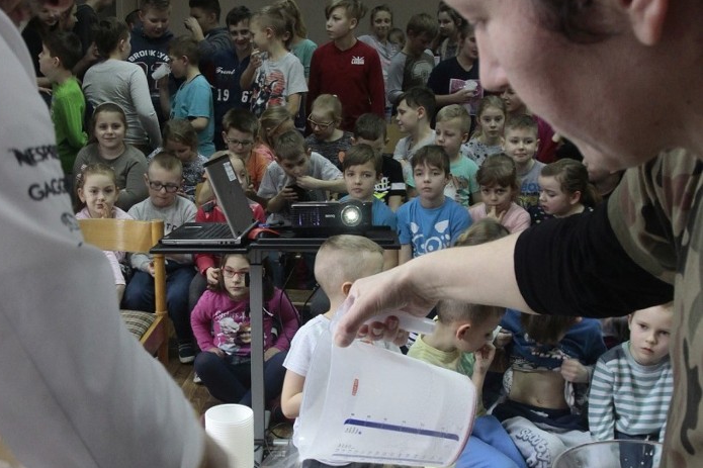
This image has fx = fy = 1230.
What distance is the child wearing glasses @ (178, 264) from the camera at? Reply in plain English. -> The child wearing glasses @ (178, 264) sits 13.9ft from the camera.
what's the real distance the child wearing glasses @ (178, 264) to the white plastic measuring jug @ (382, 405)
Reply in plain English. -> A string stretched from the child wearing glasses @ (178, 264) to the white plastic measuring jug @ (382, 405) would measure 9.5ft.
